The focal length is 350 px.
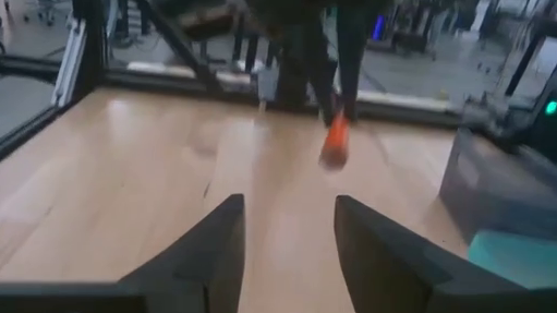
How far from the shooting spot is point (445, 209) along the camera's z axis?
1.440 feet

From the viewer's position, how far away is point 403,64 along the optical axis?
4793 millimetres

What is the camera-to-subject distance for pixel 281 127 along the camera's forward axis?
58.4cm

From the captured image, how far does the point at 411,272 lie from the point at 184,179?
357 millimetres

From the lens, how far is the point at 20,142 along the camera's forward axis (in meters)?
0.407

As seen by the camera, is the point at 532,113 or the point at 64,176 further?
the point at 532,113

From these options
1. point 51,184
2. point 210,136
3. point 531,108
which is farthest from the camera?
point 531,108

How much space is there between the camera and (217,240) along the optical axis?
7.4cm

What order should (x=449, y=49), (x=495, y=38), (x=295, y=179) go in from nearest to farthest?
(x=295, y=179) < (x=495, y=38) < (x=449, y=49)

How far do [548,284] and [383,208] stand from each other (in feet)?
0.523

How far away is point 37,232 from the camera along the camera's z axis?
28.6 centimetres

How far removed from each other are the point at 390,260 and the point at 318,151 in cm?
45.5

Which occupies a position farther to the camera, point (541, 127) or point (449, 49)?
point (449, 49)

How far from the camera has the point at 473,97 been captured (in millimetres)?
3939

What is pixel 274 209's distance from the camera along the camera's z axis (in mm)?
378

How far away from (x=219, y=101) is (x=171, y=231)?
0.357 m

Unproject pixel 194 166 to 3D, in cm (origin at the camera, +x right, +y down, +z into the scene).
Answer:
(-10.3, 1.2, 42.6)

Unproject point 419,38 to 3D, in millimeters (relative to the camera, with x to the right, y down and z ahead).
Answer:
(1981, -1668, 5171)

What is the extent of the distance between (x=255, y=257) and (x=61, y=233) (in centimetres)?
16.9

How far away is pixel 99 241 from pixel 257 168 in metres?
0.211

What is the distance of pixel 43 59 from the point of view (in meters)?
0.623

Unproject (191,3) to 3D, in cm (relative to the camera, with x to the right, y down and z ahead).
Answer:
(-4.8, -8.4, 19.1)

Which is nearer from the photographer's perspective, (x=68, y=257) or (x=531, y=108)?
(x=68, y=257)
